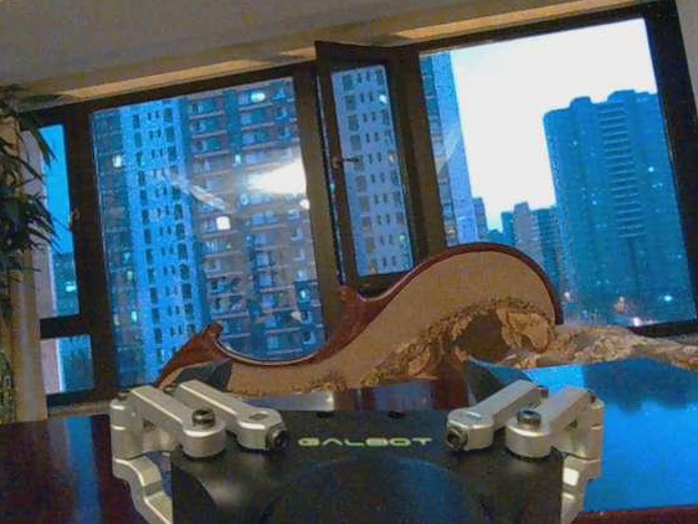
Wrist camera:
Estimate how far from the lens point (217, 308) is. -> Roughly 2.72 meters
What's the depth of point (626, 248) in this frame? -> Roughly 2.62 meters
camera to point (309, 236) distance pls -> Roughly 2.71 meters
